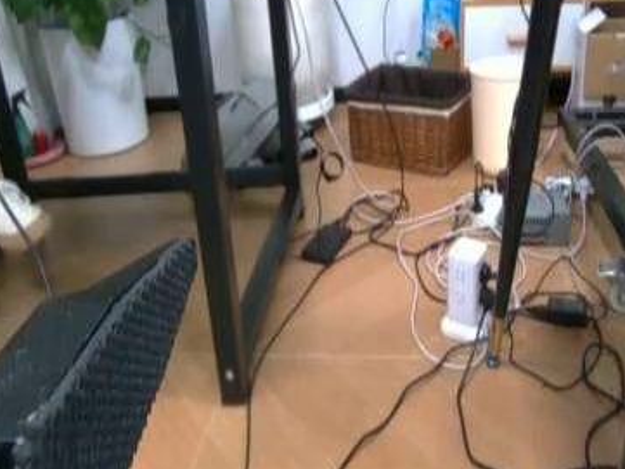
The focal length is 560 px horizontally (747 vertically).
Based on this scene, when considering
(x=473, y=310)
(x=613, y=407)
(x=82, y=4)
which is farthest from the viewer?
(x=82, y=4)

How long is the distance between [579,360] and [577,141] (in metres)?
0.708

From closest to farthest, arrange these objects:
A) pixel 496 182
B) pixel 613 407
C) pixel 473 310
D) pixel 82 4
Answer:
pixel 613 407
pixel 473 310
pixel 496 182
pixel 82 4

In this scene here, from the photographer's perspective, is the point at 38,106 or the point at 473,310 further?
the point at 38,106

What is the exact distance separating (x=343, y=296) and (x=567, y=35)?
4.371 ft

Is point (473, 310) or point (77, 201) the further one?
point (77, 201)

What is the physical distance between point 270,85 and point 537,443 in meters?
1.471

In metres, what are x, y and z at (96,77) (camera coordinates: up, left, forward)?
(0.464, 0.836, 2.314)

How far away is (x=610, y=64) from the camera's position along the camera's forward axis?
6.285 ft

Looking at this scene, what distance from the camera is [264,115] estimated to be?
1.995m

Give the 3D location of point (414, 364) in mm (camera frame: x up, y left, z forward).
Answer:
(-207, -222, 1173)

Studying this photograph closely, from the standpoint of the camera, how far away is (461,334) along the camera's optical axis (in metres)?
1.204

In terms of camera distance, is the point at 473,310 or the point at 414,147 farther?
the point at 414,147

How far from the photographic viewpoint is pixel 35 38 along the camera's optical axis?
2.406 meters

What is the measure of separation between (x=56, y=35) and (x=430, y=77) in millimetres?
1439

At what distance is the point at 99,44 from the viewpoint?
87.83 inches

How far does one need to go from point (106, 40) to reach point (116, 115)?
0.224 metres

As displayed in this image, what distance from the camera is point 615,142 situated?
1.933m

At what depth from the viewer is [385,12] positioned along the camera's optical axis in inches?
99.58

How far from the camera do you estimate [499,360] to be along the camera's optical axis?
114.1 centimetres

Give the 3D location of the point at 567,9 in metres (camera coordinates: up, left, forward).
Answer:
(0.650, -0.983, 2.063)

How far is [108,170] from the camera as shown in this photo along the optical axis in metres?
2.297

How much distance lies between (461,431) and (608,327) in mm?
434
